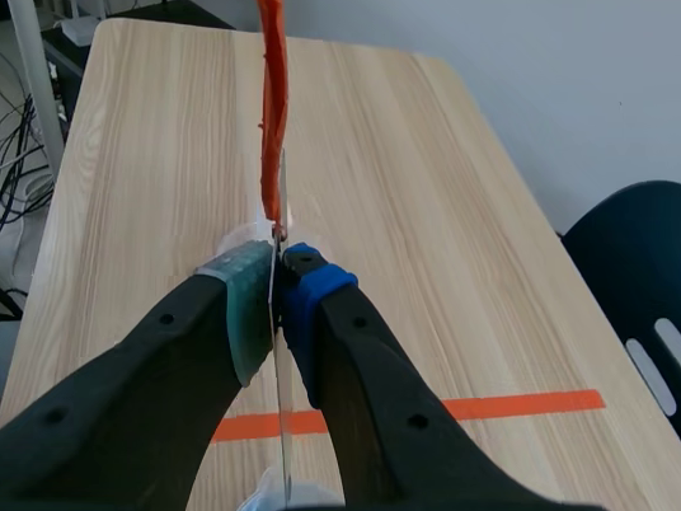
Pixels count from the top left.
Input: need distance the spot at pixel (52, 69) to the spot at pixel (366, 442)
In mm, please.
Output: 1339 mm
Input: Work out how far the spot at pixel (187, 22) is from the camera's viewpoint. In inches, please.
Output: 48.3 in
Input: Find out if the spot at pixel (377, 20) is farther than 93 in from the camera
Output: Nope
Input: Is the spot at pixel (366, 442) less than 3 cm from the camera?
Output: Nope
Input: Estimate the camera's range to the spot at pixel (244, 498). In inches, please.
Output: 14.6 in
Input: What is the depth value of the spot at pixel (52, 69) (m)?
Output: 1.129 m
